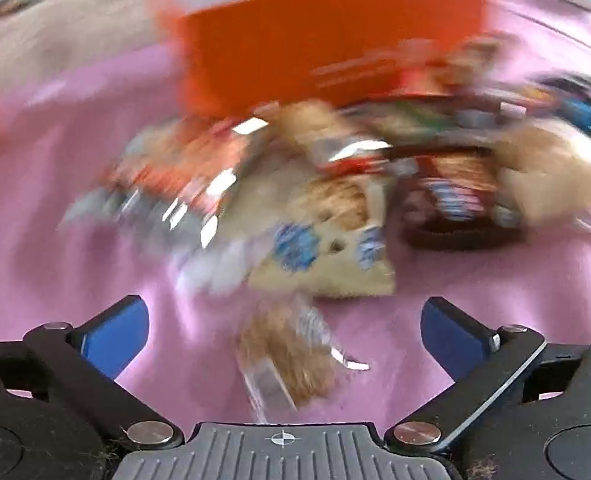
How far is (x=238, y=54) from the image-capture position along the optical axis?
29.0cm

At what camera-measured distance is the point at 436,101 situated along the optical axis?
0.314 m

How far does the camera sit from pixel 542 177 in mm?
217

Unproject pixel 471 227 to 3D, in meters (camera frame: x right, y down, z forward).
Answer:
(0.089, -0.005, 0.217)

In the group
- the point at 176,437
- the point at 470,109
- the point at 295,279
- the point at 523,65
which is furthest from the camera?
the point at 523,65

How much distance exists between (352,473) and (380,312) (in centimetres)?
15.7

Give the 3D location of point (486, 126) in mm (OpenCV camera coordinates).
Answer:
(127, -73, 275)

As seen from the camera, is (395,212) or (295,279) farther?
(395,212)

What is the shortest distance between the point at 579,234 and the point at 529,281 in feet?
0.176

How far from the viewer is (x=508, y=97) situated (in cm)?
27.2

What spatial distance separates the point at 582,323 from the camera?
18.6 cm

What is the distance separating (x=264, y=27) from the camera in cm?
28.5

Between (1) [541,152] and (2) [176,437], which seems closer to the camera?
(2) [176,437]

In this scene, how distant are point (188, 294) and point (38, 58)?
77.4cm

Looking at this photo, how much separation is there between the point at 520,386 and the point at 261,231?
0.195 metres

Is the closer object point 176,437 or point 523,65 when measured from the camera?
point 176,437

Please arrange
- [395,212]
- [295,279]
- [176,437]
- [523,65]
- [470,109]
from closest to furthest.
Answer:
[176,437] < [295,279] < [395,212] < [470,109] < [523,65]

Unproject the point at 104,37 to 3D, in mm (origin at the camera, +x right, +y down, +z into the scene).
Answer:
(-378, -391, 772)

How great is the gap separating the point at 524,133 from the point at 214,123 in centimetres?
19.7

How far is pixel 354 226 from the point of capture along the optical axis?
229 millimetres

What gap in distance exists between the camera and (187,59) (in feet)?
0.963

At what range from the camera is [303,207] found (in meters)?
0.241
